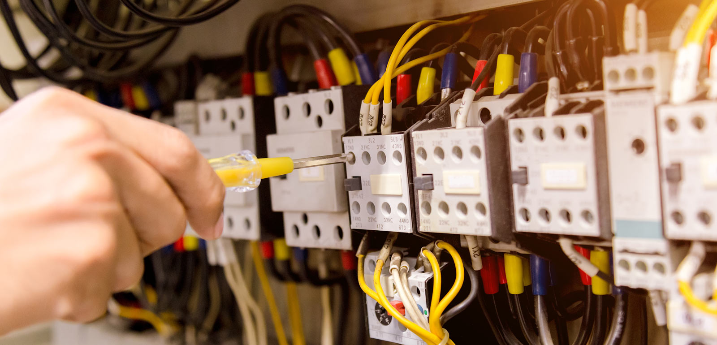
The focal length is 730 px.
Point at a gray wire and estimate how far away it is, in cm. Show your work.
Location: (468, 298)
Endpoints: (443, 323), (477, 271)
Size in the image = √((477 − 443)² + (323 − 271)²) = 62 px
Actual size ≈ 3.0 cm
Depth = focal length × actual size ÷ size in the image = 730 × 3.0 ÷ 62 = 35.3 cm
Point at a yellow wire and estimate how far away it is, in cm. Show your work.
Location: (407, 66)
Endpoints: (364, 100), (481, 18)
Size in the image = √((481 − 364)² + (100 − 18)²) = 143 px
Actual size ≈ 7.2 cm
Depth = focal length × actual size ÷ size in the image = 730 × 7.2 ÷ 143 = 36.8 cm
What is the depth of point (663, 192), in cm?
28.6
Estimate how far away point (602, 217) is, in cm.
29.9
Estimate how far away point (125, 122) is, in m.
0.26
